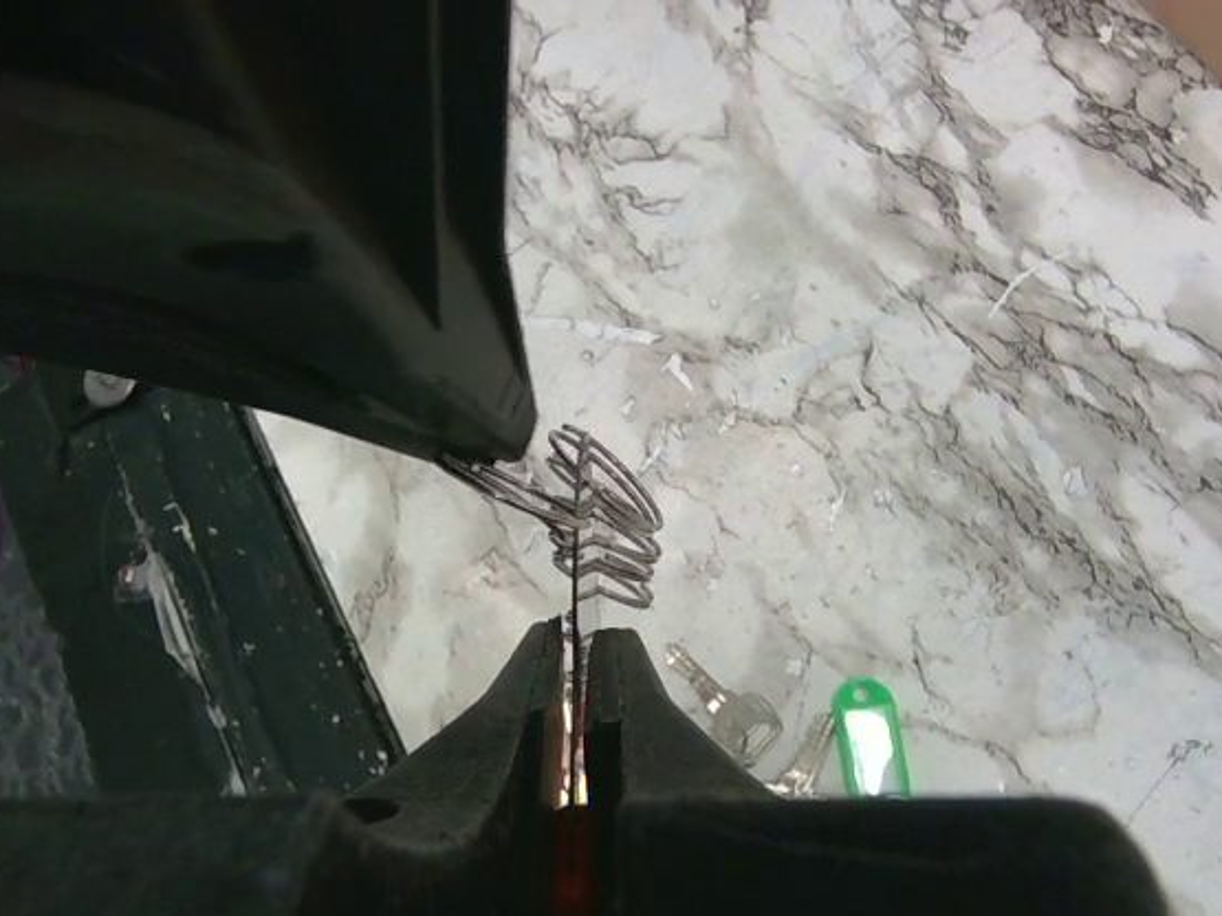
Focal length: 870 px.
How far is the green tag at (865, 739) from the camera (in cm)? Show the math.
Actual size ≈ 2.1 cm
Endpoints: (839, 744), (898, 734)
Apparent size = sqrt((898 - 839)^2 + (744 - 734)^2) = 60 px
Distance = focal length * actual size / apparent size = 870 * 2.1 / 60 = 30.4 cm
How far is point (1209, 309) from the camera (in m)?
0.319
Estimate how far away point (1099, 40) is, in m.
0.352
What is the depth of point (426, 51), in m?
0.085
